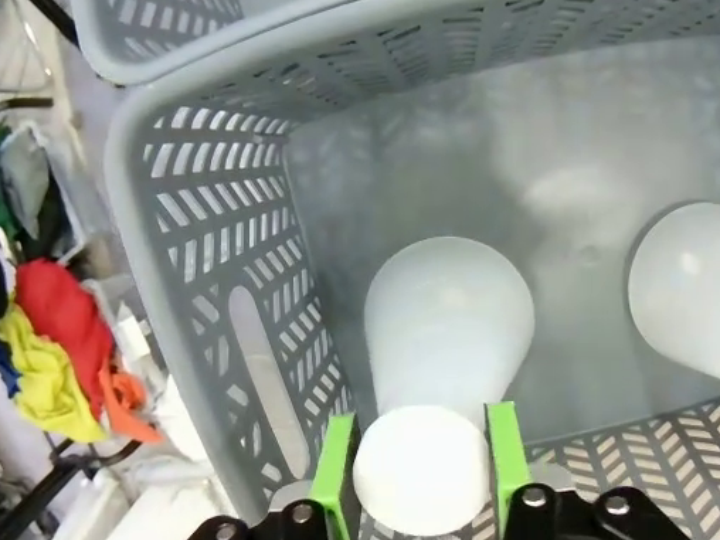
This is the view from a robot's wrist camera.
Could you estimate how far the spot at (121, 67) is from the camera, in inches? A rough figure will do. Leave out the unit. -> 5
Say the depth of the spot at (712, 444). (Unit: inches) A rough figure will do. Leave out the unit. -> 8
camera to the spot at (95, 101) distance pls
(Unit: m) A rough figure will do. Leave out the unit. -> 1.20
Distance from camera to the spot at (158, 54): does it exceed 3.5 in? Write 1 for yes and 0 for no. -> 1
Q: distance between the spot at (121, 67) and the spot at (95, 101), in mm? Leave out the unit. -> 1302
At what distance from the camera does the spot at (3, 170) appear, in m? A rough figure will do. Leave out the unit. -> 1.14
